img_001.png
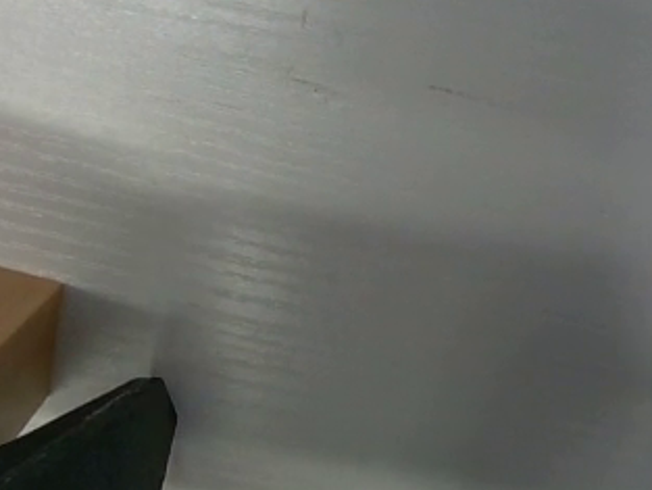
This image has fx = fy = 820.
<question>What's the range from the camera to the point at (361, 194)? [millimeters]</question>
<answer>139mm</answer>
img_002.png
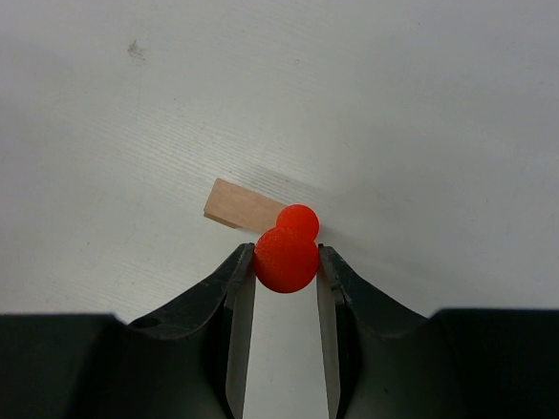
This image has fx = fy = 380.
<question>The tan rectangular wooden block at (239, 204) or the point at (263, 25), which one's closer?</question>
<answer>The tan rectangular wooden block at (239, 204)</answer>
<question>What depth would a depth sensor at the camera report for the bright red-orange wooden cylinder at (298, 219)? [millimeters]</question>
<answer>205mm</answer>
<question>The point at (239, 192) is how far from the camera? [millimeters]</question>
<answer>257mm</answer>
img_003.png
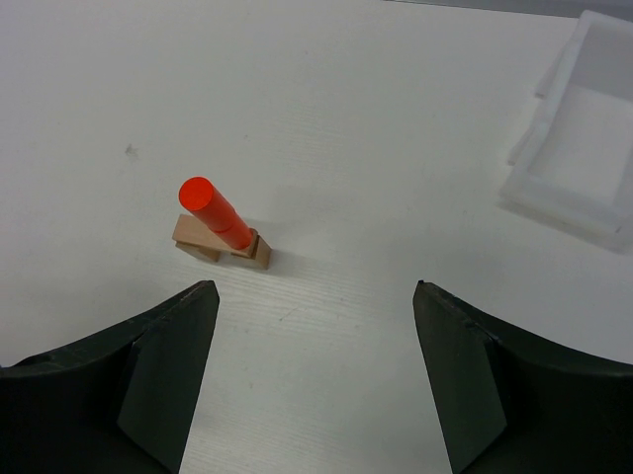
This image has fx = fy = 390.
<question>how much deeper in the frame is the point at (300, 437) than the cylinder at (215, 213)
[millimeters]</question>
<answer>84mm</answer>
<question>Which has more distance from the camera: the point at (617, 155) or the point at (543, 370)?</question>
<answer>The point at (617, 155)</answer>
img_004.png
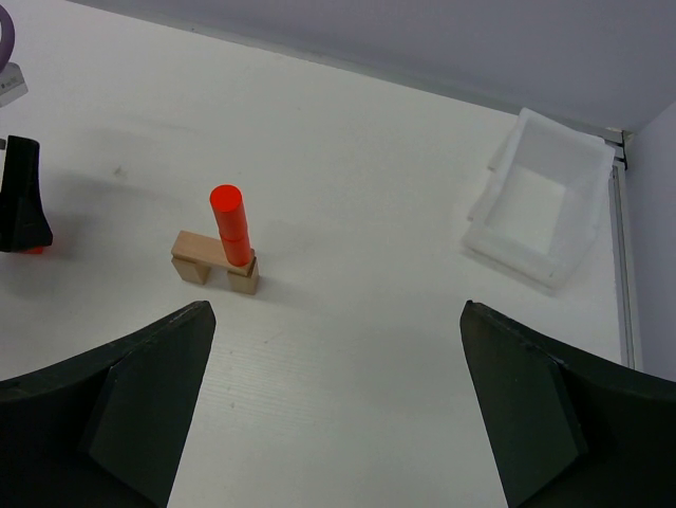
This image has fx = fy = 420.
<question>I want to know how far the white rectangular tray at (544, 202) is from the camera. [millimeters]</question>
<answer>541mm</answer>
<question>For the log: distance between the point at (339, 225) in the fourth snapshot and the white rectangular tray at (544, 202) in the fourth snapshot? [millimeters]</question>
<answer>275mm</answer>
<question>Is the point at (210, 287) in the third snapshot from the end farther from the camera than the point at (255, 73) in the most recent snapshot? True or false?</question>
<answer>False</answer>
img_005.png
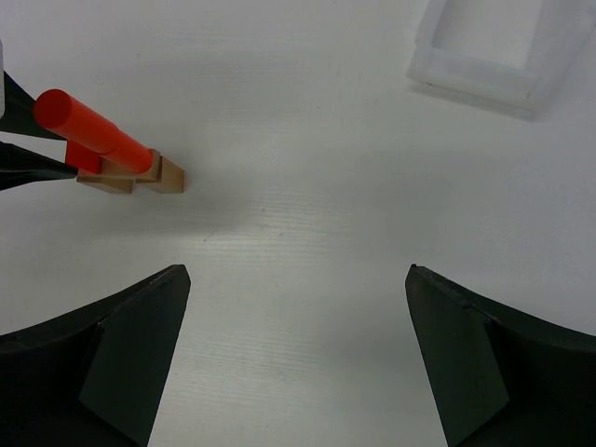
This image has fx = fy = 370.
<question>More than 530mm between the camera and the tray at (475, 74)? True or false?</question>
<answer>False</answer>
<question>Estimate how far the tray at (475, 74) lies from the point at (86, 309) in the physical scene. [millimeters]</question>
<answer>342mm</answer>
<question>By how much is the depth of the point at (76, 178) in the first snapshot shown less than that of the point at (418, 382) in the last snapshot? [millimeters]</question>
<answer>185mm</answer>
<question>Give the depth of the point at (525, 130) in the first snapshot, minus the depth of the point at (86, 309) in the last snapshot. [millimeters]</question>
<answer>37mm</answer>
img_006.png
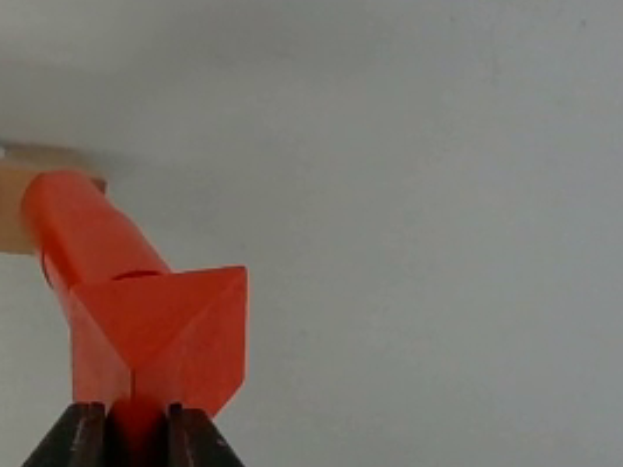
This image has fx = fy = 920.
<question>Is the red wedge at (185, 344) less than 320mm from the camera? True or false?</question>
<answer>True</answer>
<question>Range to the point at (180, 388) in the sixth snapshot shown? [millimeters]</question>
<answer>155mm</answer>
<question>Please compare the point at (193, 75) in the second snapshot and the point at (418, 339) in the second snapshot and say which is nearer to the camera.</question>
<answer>The point at (418, 339) in the second snapshot</answer>
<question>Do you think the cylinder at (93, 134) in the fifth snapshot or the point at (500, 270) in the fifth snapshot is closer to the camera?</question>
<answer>The cylinder at (93, 134) in the fifth snapshot</answer>
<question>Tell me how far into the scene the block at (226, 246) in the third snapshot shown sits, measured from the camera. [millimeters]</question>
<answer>347mm</answer>
